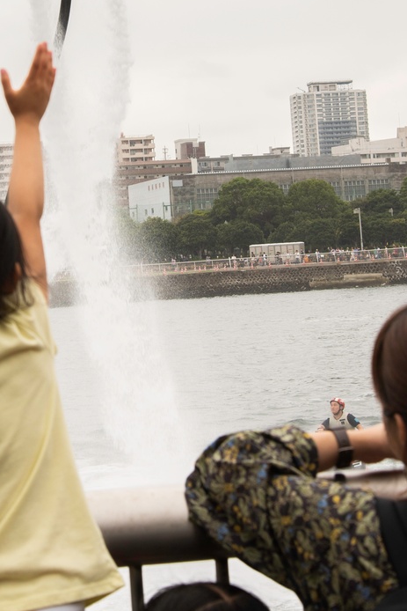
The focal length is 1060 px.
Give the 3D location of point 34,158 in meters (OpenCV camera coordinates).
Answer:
(-0.45, -0.39, 2.83)

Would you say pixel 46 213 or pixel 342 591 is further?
pixel 46 213

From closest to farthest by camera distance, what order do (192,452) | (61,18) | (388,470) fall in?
(388,470)
(61,18)
(192,452)

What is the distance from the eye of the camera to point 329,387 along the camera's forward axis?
3988 centimetres

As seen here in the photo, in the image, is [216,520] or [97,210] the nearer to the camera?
[216,520]

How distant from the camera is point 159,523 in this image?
8.37ft

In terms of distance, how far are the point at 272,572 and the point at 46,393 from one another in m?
0.62

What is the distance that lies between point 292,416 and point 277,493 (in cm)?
3108

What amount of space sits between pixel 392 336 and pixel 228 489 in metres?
0.51

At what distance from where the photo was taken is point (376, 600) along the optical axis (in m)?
2.14

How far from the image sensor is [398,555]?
210 cm

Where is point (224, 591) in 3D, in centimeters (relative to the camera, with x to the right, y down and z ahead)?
(4, 59, 231)

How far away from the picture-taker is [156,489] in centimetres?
268

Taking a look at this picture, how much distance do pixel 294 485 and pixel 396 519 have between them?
8.6 inches

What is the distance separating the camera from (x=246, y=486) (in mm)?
2295

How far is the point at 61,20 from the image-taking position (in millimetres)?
16744

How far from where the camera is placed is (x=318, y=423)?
99.5ft

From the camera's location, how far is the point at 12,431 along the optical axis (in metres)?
2.37

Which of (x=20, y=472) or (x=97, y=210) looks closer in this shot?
(x=20, y=472)

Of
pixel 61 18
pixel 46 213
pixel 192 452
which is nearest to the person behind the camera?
pixel 61 18

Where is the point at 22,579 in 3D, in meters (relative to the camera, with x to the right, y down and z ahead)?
(-0.39, 0.58, 2.32)

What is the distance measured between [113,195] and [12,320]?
28592 mm

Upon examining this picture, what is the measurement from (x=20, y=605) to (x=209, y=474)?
477 millimetres
